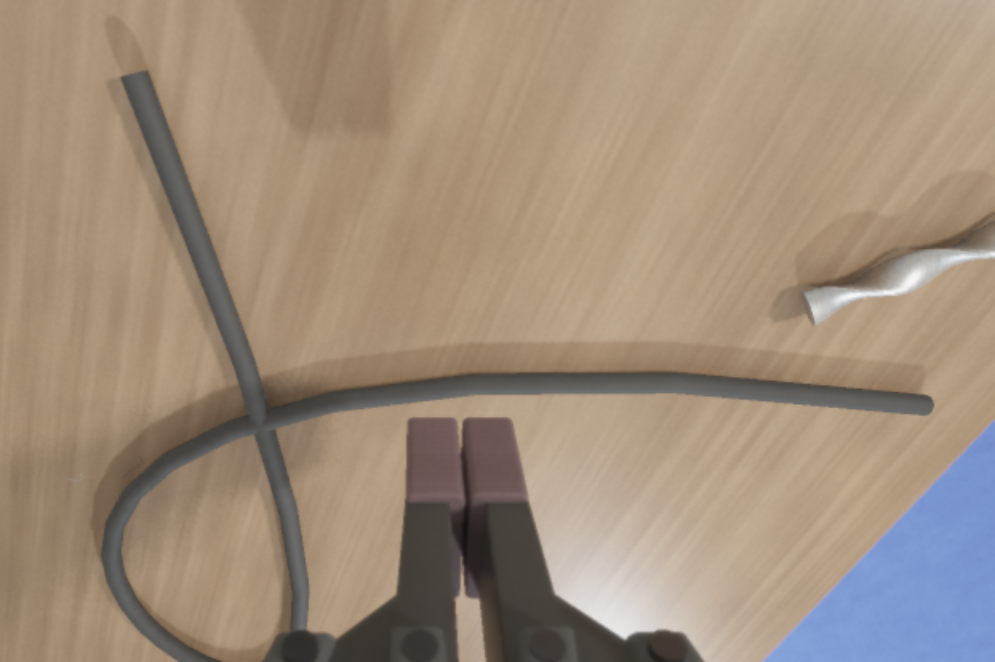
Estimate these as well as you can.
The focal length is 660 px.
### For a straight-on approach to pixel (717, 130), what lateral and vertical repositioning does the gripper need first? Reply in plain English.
2.2 inches right and 2.3 inches up, then it's aligned.

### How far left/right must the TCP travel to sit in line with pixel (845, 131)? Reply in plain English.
3.3 inches right, roughly.

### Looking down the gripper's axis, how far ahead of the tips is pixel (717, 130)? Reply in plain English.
Looks like 1.6 inches.

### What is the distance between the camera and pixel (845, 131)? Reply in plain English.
Its depth is about 5.5 inches.

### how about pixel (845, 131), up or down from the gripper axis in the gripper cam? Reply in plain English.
Move up in the image.

